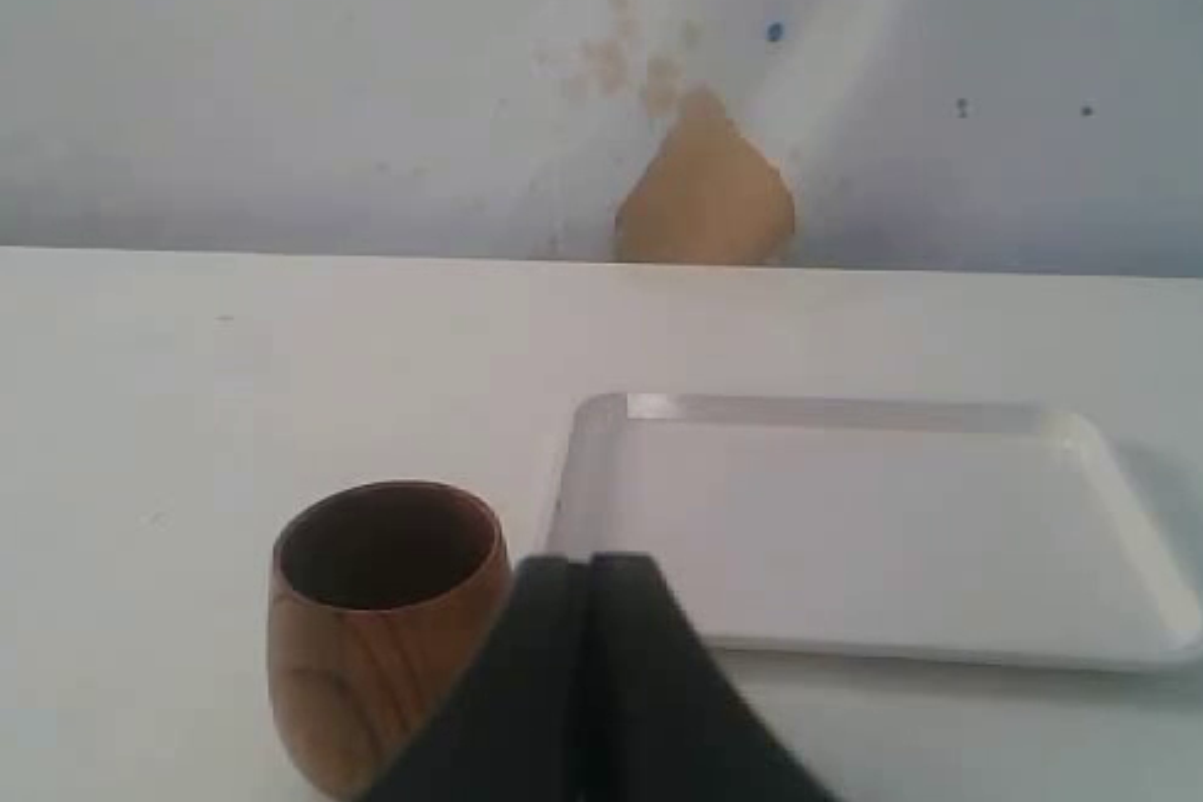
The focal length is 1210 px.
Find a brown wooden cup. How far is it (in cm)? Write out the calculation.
Pixel: (387, 628)
Edges: (279, 731), (455, 488)
Apparent size = sqrt((455 - 279)**2 + (731 - 488)**2) = 300 px
True size ~ 8.6 cm
Depth = focal length * true size / apparent size = 1210 * 8.6 / 300 = 34.7 cm
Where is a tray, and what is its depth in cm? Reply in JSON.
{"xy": [889, 527], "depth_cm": 48.4}
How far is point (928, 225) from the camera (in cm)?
75.1
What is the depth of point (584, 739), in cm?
9.7
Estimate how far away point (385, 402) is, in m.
0.584
